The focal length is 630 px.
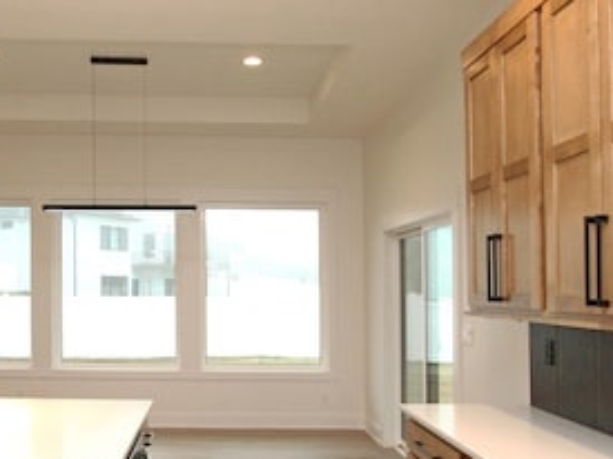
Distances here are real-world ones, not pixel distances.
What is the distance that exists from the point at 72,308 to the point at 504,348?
439 centimetres

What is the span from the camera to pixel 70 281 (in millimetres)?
6205

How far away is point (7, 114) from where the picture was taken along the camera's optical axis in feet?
18.0

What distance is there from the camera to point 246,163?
6427mm

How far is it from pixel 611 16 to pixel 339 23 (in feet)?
6.36

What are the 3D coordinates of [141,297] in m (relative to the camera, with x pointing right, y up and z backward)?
(-1.71, -0.71, -6.31)

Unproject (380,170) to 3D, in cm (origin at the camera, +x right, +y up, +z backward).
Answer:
(63, 51, -596)

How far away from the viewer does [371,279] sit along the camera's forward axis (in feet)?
20.4

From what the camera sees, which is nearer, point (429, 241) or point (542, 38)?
point (542, 38)

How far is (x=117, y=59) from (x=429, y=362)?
3.24 metres

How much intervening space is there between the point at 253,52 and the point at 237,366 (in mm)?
3141

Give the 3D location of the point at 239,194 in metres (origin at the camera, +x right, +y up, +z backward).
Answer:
(-0.70, 0.33, -6.37)

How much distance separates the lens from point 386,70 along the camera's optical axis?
461 centimetres

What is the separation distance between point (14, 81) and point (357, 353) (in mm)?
4046

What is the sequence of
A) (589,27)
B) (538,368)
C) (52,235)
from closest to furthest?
(589,27), (538,368), (52,235)

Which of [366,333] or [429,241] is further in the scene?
[366,333]

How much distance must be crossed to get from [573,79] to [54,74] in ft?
13.3

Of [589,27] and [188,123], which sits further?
[188,123]

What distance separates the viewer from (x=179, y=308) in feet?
20.5

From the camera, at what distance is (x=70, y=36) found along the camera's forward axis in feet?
12.5

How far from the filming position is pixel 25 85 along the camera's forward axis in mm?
5255

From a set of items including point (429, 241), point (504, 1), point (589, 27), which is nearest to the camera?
point (589, 27)

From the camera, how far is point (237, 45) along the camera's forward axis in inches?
172
